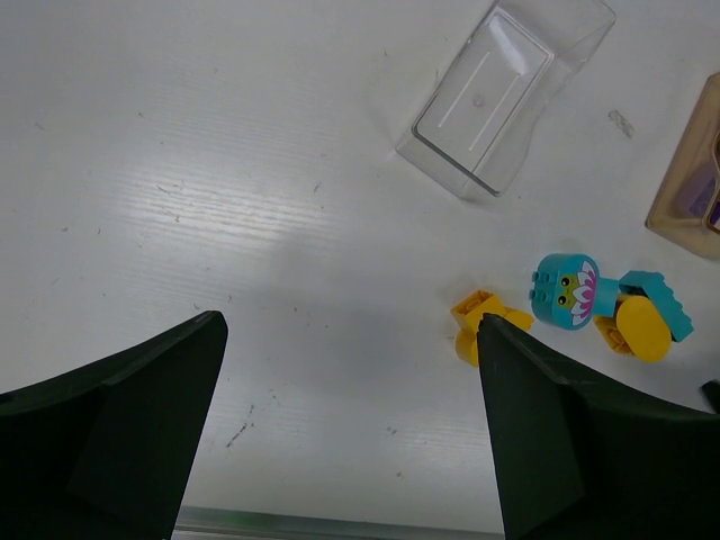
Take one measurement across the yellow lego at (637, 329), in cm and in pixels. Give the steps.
Actual size ~ 4.9 cm
Edges: (611, 347), (660, 315)
Size in the image = sqrt((660 - 611)**2 + (347 - 315)**2) = 59 px
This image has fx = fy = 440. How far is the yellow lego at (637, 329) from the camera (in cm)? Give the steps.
Distance = focal length * actual size / size in the image = 440 * 4.9 / 59 = 36.5 cm
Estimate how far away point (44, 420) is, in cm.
7.0
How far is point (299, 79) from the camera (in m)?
0.344
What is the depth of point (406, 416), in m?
0.377
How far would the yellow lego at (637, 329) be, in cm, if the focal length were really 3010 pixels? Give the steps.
Distance = focal length * actual size / size in the image = 3010 * 4.9 / 59 = 250.0 cm
